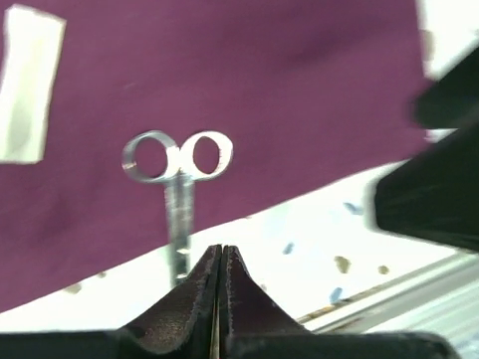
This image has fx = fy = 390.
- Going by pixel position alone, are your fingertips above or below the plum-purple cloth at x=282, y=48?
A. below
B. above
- A
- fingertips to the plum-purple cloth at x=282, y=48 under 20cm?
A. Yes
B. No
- A
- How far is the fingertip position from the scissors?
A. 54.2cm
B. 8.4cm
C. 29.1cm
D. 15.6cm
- B
